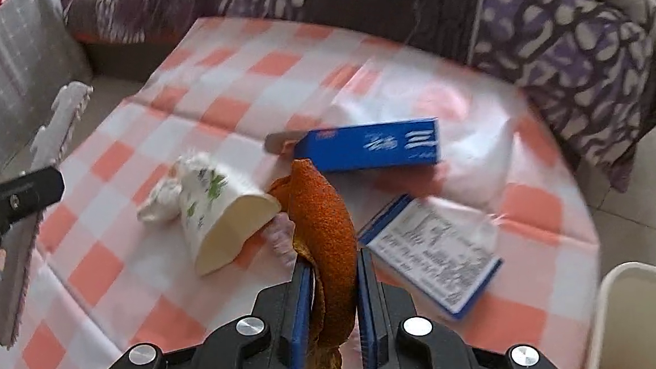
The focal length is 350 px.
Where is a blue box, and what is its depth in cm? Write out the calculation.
Location: (369, 143)
Opposite edges: (293, 152), (438, 141)
Apparent size = sqrt((438 - 293)^2 + (152 - 141)^2) = 145 px
Actual size ≈ 12.0 cm
Distance = focal length * actual size / apparent size = 350 * 12.0 / 145 = 29.0 cm
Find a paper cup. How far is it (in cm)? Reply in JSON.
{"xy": [223, 211], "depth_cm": 24.1}
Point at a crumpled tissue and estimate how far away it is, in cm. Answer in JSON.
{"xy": [160, 200], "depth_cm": 29.0}
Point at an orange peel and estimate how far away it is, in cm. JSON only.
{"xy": [324, 218], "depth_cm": 11.1}
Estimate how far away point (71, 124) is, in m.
0.143
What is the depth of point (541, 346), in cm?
19.2
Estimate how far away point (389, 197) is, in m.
0.295
